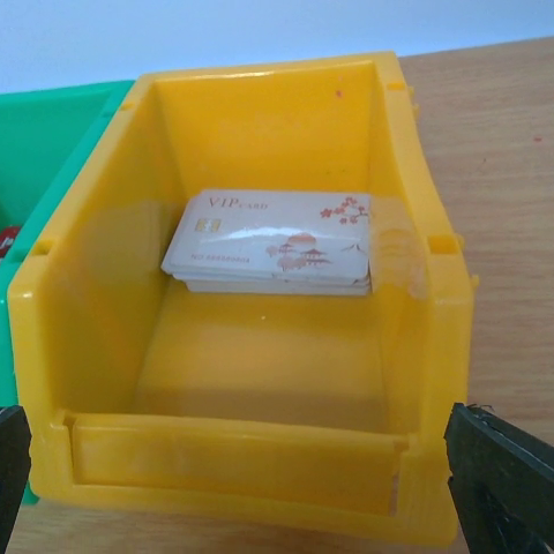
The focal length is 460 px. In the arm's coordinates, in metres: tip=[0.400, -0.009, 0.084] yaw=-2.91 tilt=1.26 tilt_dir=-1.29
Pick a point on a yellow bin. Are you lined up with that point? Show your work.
Yellow bin: at (284, 410)
Going straight down, the gripper lands at: (257, 497)
Offset right in the image ≈ 0.007 m
Offset up in the image ≈ 0.044 m
Image right, in the arm's axes = (cos(yaw), sin(yaw)) = (cos(-2.91), sin(-2.91)) = (-0.973, -0.230)
Image up, in the arm's axes = (-sin(yaw), cos(yaw)) = (0.230, -0.973)
Move = offset right × image right + offset up × image up = 0.007 × (-0.973, -0.230) + 0.044 × (0.230, -0.973) = (0.003, -0.044) m
Goal = tip + move = (0.400, -0.009) + (0.003, -0.044) = (0.403, -0.053) m
Length of the move = √(0.003² + (-0.044)²) = 0.044 m
Lined up (within 0.02 m)? 0.044 ≥ 0.02, so no
